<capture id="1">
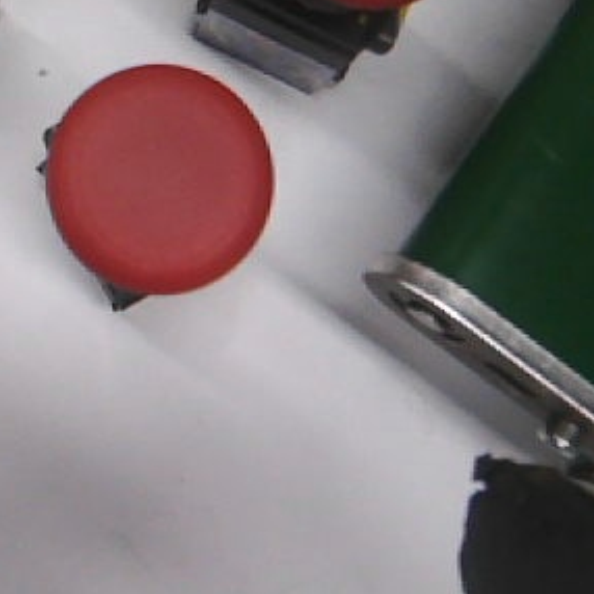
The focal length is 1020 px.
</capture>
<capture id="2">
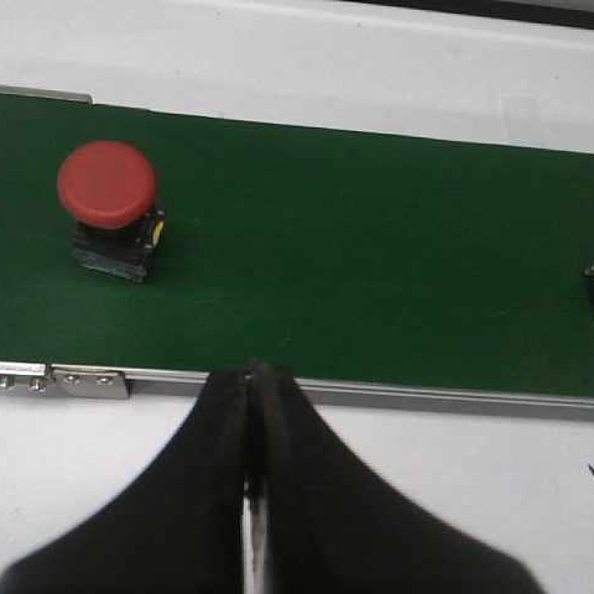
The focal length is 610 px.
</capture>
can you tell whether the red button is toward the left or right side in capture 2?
left
